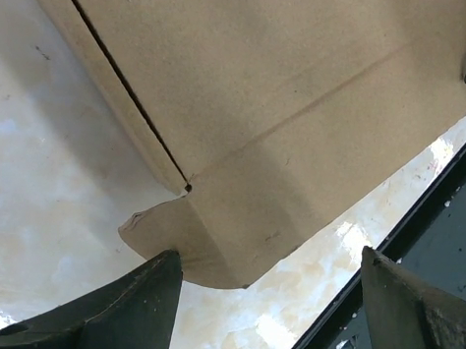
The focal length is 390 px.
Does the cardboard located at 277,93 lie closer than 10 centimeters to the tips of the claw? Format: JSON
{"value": true}

